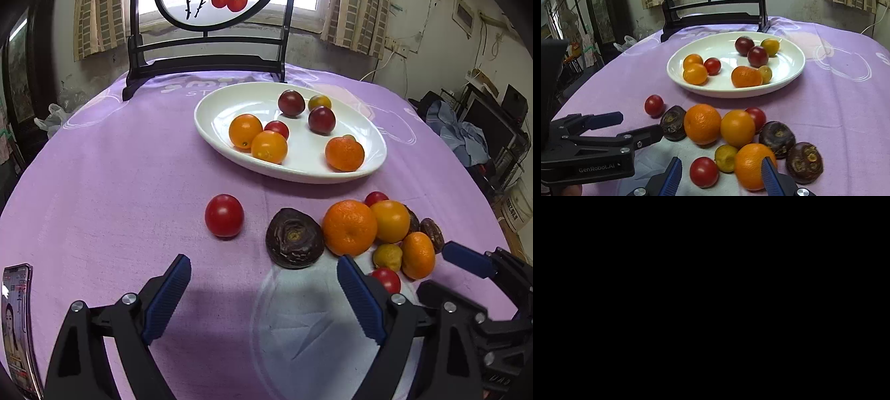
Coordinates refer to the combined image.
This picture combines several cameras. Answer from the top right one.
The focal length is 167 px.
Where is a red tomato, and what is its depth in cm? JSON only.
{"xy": [704, 172], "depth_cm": 14.9}
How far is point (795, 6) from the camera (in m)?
0.796
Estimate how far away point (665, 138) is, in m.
0.213
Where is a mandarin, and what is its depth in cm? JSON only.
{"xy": [752, 166], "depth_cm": 13.4}
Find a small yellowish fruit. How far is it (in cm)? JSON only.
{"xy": [725, 159], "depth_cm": 15.8}
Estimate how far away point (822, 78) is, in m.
0.253
